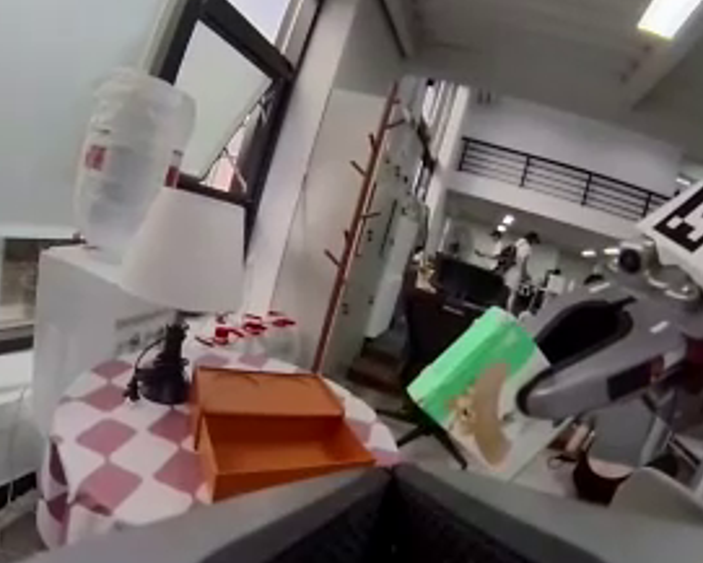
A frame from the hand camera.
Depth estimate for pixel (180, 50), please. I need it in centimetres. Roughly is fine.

141 centimetres from the camera.

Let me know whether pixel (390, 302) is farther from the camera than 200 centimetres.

yes

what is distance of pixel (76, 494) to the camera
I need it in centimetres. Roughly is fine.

Somewhere near 40 centimetres.

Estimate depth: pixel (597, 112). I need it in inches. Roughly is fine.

108 inches or so.

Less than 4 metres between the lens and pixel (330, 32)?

yes

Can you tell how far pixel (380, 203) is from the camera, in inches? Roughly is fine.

Roughly 92 inches from the viewpoint.

